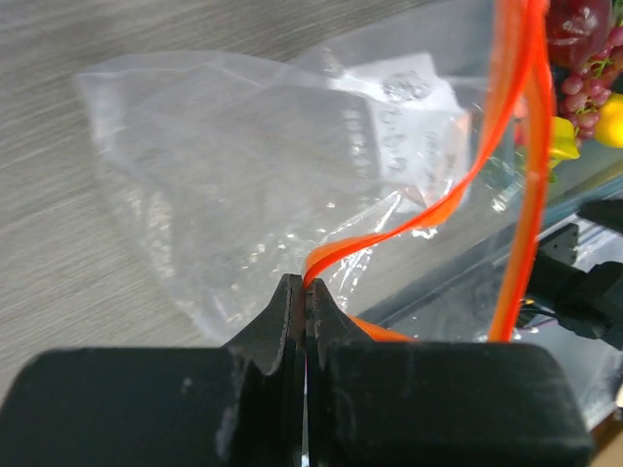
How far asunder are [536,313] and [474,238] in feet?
0.66

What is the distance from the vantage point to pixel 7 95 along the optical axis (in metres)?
0.23

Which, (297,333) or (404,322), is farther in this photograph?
(404,322)

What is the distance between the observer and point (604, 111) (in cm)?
43.0

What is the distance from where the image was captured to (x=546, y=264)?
489mm

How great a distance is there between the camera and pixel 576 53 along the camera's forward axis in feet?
1.14

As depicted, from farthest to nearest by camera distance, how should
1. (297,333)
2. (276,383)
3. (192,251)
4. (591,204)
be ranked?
1. (192,251)
2. (591,204)
3. (297,333)
4. (276,383)

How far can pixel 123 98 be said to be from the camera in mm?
258

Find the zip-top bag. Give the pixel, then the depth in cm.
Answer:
(223, 194), 31.1 cm

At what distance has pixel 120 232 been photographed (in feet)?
0.94

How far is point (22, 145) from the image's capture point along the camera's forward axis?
24.3 cm

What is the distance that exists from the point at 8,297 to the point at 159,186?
129 millimetres

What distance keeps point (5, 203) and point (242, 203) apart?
0.16 meters

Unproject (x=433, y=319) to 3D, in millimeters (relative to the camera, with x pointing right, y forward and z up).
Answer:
(152, 478, -105)

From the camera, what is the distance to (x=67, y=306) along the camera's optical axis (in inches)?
11.25

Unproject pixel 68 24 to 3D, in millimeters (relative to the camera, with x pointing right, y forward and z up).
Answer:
(-151, 233, 130)

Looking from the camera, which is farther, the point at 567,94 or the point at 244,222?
the point at 567,94

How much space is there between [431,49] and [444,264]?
236 mm
